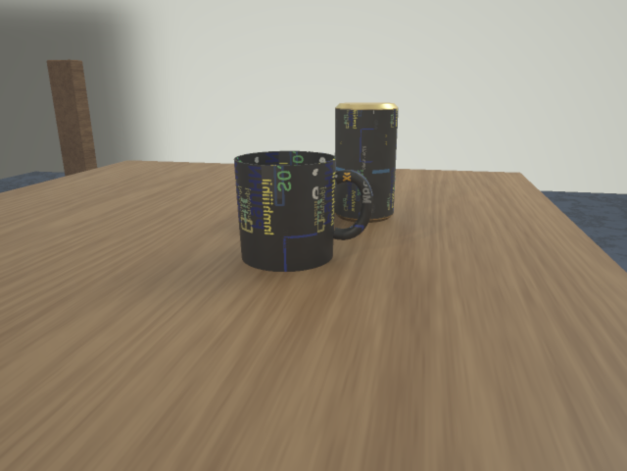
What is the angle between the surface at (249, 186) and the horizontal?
89 degrees
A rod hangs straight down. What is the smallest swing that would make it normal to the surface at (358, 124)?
90 degrees
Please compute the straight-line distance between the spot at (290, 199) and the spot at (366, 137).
16 centimetres
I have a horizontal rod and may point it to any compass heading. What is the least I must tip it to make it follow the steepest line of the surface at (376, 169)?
90 degrees
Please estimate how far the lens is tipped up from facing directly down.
73 degrees
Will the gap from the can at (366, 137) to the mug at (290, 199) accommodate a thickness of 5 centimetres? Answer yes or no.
Yes
